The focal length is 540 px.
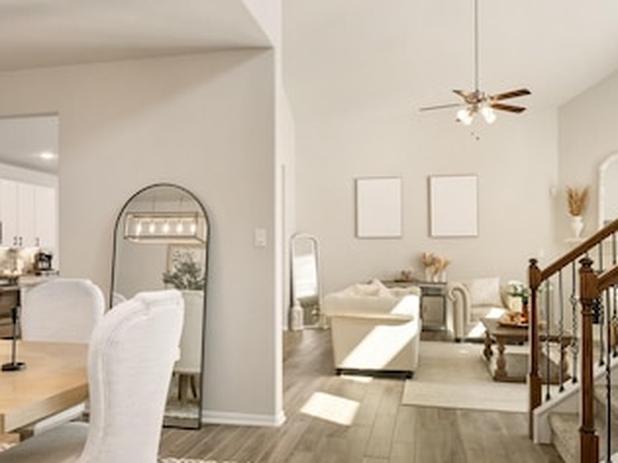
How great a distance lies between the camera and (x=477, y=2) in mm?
5934

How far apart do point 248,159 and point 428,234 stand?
16.6 feet

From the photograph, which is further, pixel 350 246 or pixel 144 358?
pixel 350 246

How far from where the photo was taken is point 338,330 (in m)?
5.17

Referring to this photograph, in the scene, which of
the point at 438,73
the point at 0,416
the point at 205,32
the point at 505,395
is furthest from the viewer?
the point at 438,73

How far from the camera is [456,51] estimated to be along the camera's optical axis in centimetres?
681

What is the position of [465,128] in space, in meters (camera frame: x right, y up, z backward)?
(2.35, 1.53, -8.20)

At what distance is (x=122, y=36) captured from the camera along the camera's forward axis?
349cm

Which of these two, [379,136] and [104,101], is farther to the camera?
[379,136]

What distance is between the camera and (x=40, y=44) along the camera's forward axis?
361 cm

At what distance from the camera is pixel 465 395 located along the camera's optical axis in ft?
14.5

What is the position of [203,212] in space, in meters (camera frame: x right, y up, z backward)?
(-0.75, 0.13, -3.79)

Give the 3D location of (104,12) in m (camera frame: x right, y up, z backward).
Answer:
(-1.19, 1.26, -3.13)

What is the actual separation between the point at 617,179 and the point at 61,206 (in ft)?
23.0

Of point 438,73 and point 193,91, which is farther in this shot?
point 438,73

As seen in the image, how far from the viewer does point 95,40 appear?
355cm

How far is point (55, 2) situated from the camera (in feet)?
9.83

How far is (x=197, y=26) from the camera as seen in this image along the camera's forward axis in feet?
11.0

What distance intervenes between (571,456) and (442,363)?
2.90 meters

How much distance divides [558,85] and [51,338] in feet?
23.6

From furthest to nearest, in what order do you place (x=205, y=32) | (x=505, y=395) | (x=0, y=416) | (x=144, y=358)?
(x=505, y=395)
(x=205, y=32)
(x=144, y=358)
(x=0, y=416)

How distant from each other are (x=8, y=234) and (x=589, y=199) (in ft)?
27.4

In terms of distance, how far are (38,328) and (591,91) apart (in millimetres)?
7669
